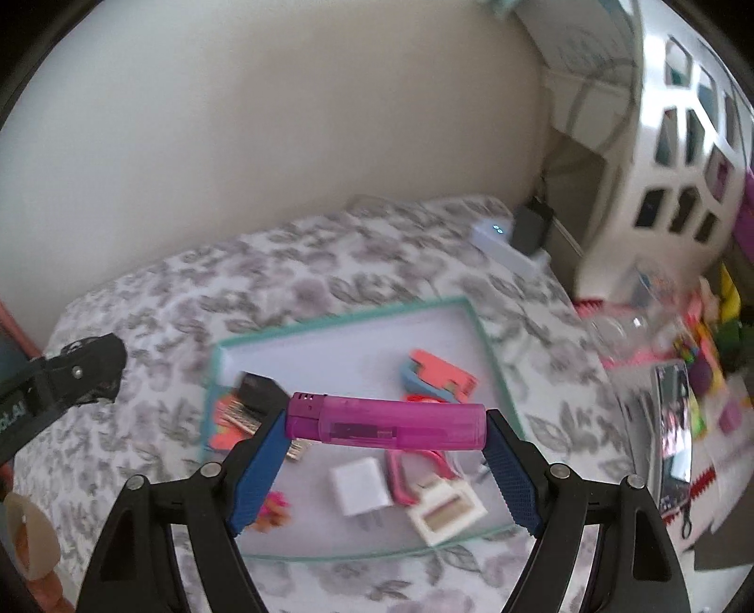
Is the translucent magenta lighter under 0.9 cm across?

nope

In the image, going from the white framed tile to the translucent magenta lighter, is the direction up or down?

up

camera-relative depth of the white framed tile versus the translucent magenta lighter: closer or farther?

farther

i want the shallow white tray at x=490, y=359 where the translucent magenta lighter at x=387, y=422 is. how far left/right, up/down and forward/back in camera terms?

10.3 cm left, then 0.9 cm down, then 16.0 cm back

